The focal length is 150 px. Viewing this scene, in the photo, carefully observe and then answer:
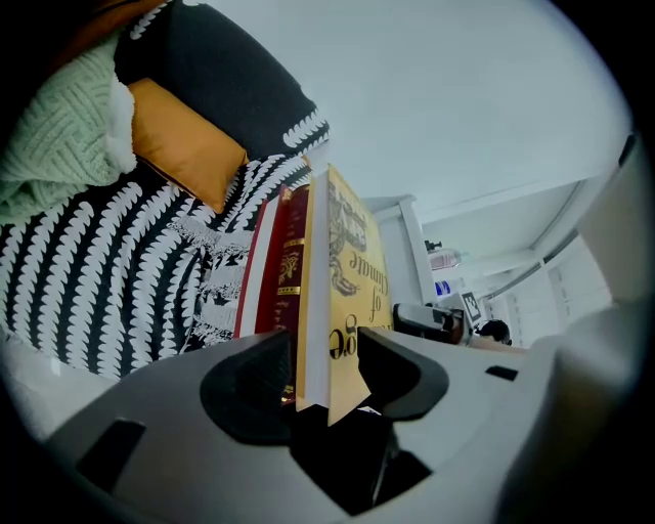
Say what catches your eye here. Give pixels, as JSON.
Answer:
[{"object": "red book", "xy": [287, 266]}, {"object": "sofa seat", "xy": [101, 276]}]

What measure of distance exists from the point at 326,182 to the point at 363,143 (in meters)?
0.423

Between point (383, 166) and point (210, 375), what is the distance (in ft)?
2.091

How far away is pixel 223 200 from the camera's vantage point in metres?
0.300

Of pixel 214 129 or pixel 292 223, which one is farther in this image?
pixel 214 129

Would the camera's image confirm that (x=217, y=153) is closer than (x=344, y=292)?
No

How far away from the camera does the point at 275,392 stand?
0.221 feet

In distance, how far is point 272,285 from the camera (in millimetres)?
147

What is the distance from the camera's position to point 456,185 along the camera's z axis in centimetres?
50.5

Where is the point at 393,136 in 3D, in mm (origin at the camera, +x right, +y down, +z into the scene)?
(218, -381, 390)

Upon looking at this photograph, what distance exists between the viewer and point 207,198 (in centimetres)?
26.9

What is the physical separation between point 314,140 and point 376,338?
46.4cm

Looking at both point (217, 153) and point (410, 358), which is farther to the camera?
point (217, 153)

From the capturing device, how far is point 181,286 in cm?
22.6

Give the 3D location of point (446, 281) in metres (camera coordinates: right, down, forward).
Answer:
(0.474, 0.095, 0.505)

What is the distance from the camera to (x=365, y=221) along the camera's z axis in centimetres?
20.1

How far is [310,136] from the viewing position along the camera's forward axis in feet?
1.142

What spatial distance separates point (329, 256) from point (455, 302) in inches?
9.81
